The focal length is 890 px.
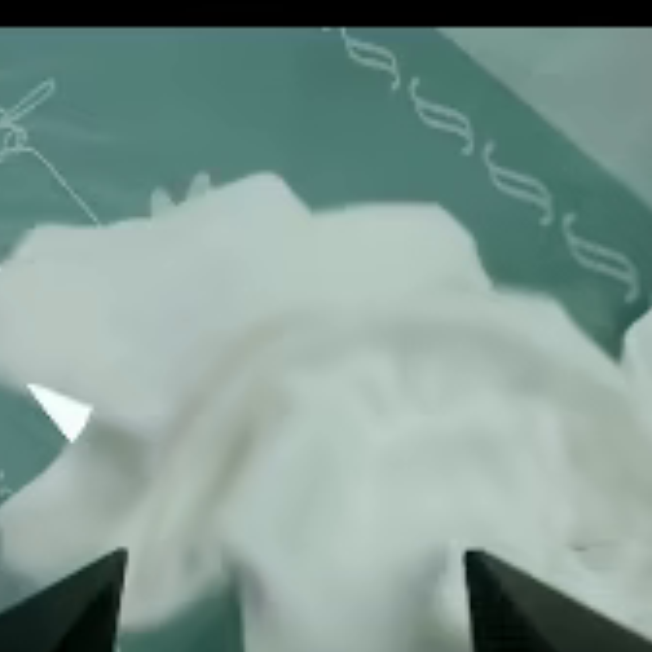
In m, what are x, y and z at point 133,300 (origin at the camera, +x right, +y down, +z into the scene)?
(-0.075, -0.010, 0.345)

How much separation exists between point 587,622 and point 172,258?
0.758 ft

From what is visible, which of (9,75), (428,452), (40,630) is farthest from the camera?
(9,75)

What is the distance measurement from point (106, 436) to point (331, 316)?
0.104 metres

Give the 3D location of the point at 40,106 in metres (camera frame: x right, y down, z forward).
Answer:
(-0.120, -0.092, 0.378)

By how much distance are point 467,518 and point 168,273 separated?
0.484 feet

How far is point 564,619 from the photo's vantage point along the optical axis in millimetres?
153

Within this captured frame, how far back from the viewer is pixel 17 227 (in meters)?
0.387

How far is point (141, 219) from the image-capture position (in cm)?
35.5

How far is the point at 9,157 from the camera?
388mm

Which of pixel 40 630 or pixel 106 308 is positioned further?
pixel 106 308

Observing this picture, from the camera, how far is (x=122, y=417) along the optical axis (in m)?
0.332

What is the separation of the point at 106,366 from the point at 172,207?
67 mm

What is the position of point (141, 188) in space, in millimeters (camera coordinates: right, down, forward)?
(-73, -55, 357)

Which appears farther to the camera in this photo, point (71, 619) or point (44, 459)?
point (44, 459)

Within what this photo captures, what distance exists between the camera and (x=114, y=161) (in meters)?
0.362

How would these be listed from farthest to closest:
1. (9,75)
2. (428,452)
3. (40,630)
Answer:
1. (9,75)
2. (428,452)
3. (40,630)

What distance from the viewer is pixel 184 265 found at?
0.339 m

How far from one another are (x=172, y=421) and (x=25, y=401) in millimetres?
90

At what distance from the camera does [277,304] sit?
12.43 inches

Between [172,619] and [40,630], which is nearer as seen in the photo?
[40,630]

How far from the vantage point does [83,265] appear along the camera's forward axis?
363mm

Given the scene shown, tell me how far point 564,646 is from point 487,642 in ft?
0.123
